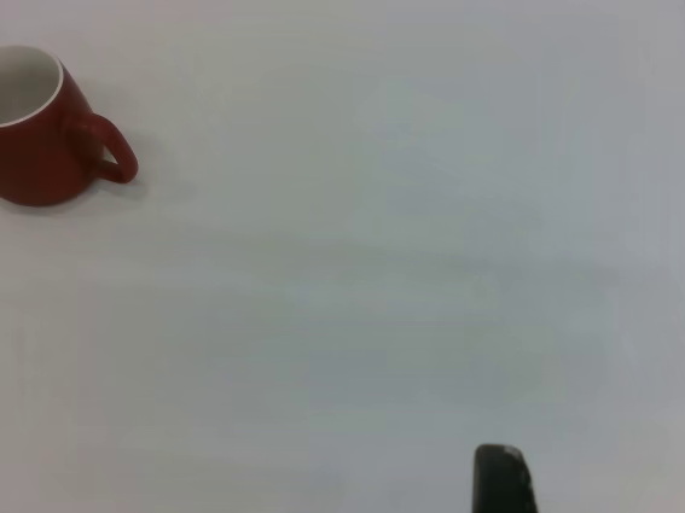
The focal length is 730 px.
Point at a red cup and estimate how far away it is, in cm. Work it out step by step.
Location: (54, 141)
Opposite edges: (68, 73), (68, 199)
Apparent size = 199 - 73 = 126 px
Real size ≈ 9.3 cm
Depth = focal length × real size / apparent size = 730 × 9.3 / 126 = 53.9 cm
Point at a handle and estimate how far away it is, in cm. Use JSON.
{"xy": [118, 172], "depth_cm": 55.1}
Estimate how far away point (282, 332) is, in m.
0.507
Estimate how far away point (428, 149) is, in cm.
58.7
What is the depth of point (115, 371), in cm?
49.2
